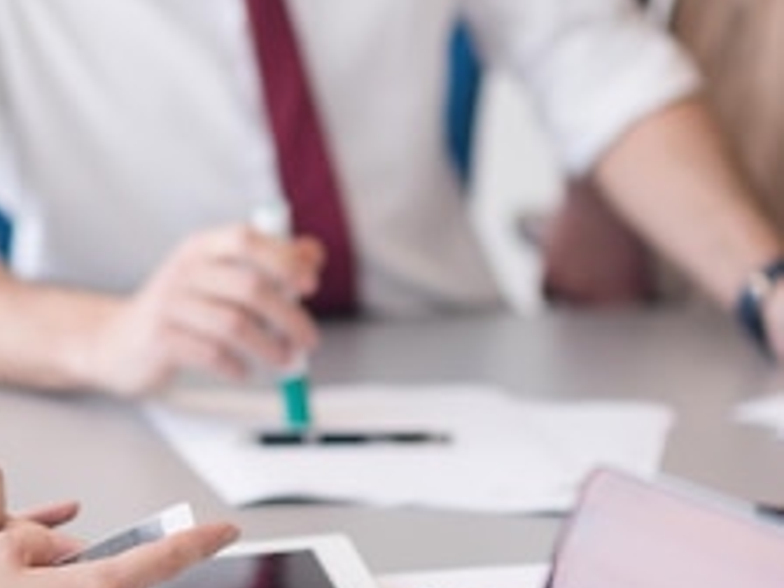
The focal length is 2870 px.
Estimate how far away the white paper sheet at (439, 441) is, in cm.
192.4
